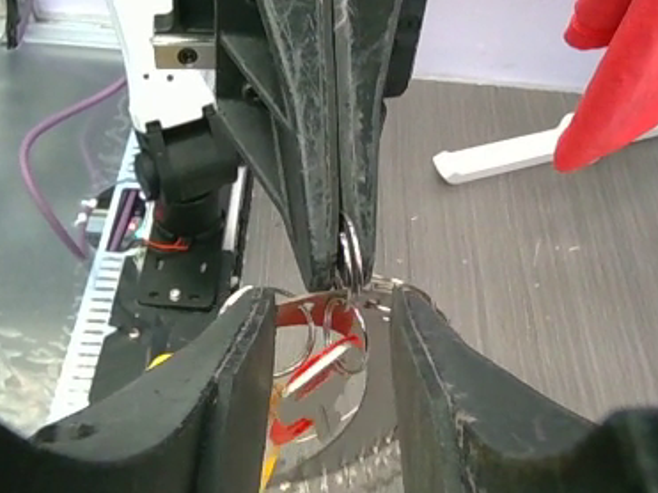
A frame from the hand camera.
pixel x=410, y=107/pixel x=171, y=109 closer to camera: Pixel x=171, y=109
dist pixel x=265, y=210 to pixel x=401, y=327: 598 millimetres
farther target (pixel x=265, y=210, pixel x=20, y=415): Pixel x=265, y=210
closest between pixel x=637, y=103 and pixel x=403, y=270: Pixel x=637, y=103
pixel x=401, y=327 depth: 120 millimetres
